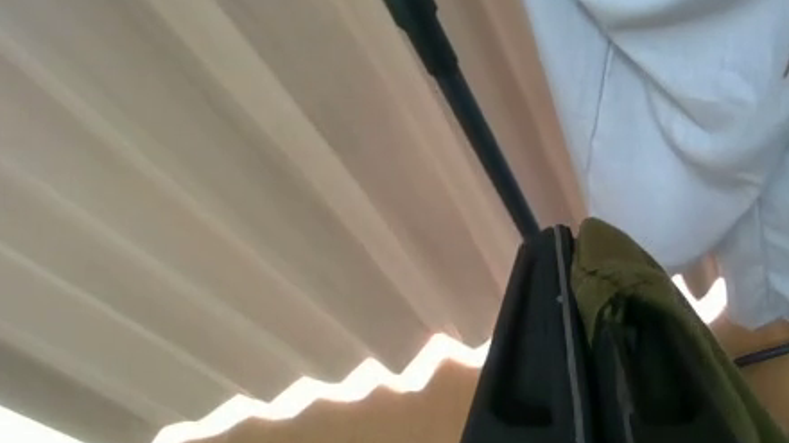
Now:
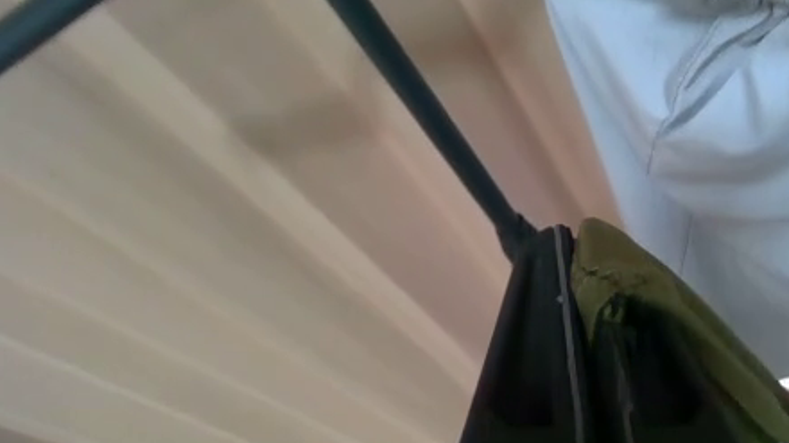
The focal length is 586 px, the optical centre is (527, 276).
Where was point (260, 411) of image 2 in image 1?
[169, 291]
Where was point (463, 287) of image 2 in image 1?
[385, 161]
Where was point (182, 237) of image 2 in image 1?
[75, 51]
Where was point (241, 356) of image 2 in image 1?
[146, 216]
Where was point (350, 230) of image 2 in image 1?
[262, 68]
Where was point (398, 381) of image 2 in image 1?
[318, 272]
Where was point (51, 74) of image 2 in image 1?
out of view
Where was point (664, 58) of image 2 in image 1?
out of view
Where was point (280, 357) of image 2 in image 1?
[189, 224]
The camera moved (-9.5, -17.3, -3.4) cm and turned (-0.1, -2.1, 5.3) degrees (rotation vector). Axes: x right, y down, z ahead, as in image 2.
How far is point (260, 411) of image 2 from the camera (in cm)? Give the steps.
Match in image 1: (169, 291)
Lens distortion: small
With the camera's turn undone = (169, 291) rotated by (0.1, 2.1, -5.3) degrees = (201, 321)
Parallax in y = 321 - 411 = -90 px
Pixels from centre = 321 - 276 = 45 px
Depth = (focal length * move down - pixels from centre * move ahead) / parallax = (586 * (-17.3) - 45 * (-3.4)) / (-90) = (-10137.8 - (-153)) / (-90) = -9984.8 / (-90) = 110.9 cm
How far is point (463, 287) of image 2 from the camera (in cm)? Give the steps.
Match in image 1: (385, 161)
Lens distortion: small
With the camera's turn undone = (385, 161) rotated by (0.1, 2.1, -5.3) degrees = (398, 173)
Parallax in y = 173 - 287 = -114 px
Pixels from centre = 173 - 276 = -103 px
Depth = (focal length * move down - pixels from centre * move ahead) / parallax = (586 * (-17.3) - (-103) * (-3.4)) / (-114) = (-10137.8 - 350.2) / (-114) = -10488 / (-114) = 92.0 cm
